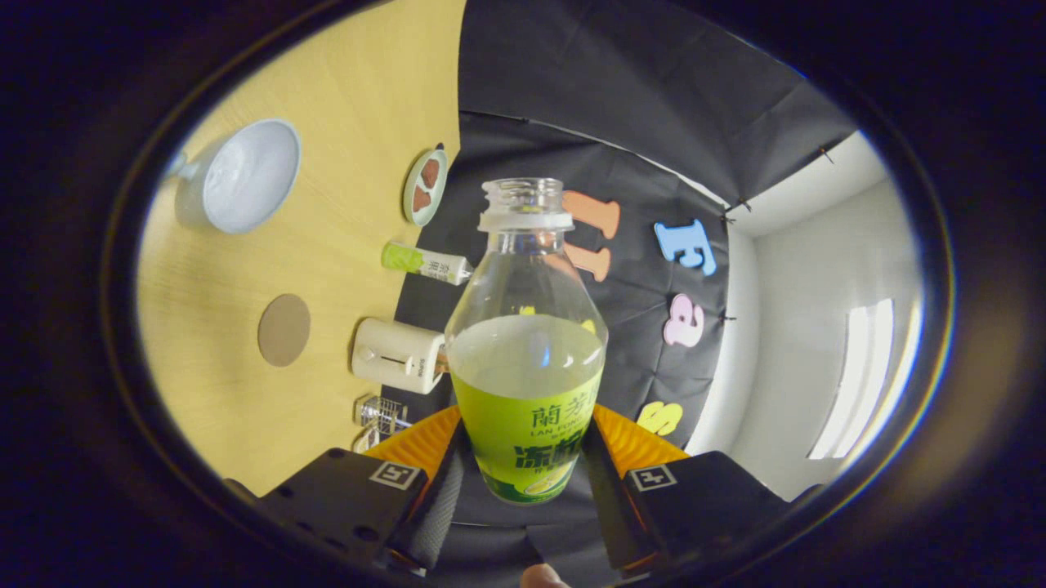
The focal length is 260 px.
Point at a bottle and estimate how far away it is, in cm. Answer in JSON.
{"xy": [525, 327], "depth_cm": 8.3}
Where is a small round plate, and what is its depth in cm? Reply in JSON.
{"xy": [419, 217], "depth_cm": 61.8}
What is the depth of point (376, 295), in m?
0.567
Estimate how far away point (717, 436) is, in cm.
112.6
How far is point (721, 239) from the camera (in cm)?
107.8
